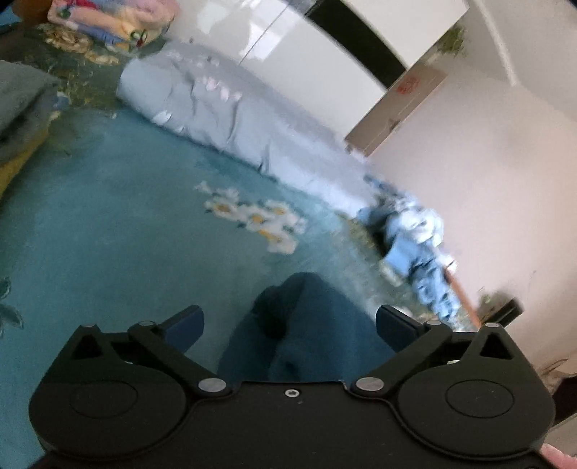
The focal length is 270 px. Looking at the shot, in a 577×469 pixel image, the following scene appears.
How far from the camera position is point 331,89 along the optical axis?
5.683 ft

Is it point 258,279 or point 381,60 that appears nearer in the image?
point 258,279

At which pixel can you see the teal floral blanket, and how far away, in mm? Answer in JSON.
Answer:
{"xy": [108, 235], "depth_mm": 224}

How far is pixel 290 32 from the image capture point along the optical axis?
53.17 inches

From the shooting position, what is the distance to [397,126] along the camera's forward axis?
2915 mm

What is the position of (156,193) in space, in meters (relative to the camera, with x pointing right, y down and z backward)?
(-0.179, -0.062, -0.315)

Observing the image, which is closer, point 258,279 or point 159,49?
point 258,279

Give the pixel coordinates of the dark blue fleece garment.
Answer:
(306,332)

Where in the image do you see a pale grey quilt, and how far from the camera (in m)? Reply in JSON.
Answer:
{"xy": [234, 119], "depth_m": 0.491}

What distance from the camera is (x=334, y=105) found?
72.08 inches

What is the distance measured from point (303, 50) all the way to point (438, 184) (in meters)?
1.808

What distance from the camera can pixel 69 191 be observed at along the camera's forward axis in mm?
214

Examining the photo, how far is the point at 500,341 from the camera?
7.0cm

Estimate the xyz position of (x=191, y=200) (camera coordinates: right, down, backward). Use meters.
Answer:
(-0.144, -0.057, -0.356)

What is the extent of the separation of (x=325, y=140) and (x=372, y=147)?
94.50 inches

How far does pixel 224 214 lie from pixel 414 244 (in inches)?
19.46

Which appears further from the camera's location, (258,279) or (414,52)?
(414,52)

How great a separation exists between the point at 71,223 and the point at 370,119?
12.143ft

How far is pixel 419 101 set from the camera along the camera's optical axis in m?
2.720

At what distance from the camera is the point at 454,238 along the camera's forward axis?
2.158 meters
